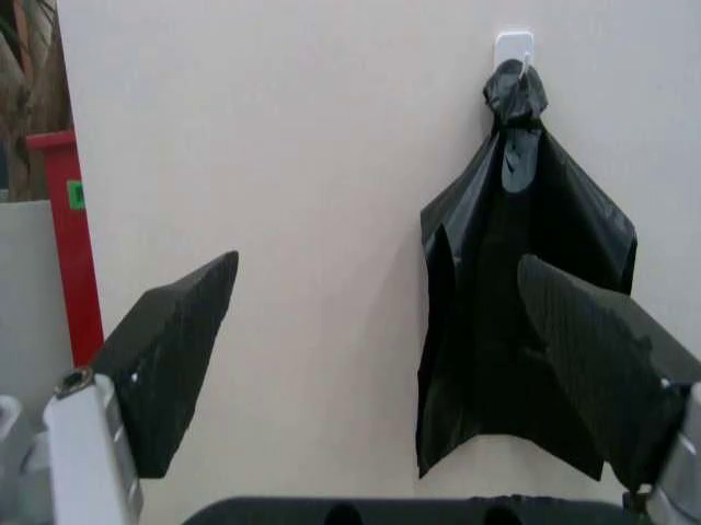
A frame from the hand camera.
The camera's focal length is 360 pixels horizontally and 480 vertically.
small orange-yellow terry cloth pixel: small orange-yellow terry cloth not found
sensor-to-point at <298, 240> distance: 19.8 inches
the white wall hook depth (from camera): 18.0 inches
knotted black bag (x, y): <492, 307>
